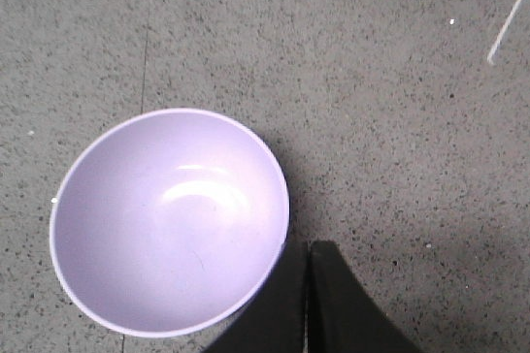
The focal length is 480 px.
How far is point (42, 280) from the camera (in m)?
0.314
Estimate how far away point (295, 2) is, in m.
0.408
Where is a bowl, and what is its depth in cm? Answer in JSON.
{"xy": [169, 223], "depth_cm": 31.8}
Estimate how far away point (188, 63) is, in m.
0.382
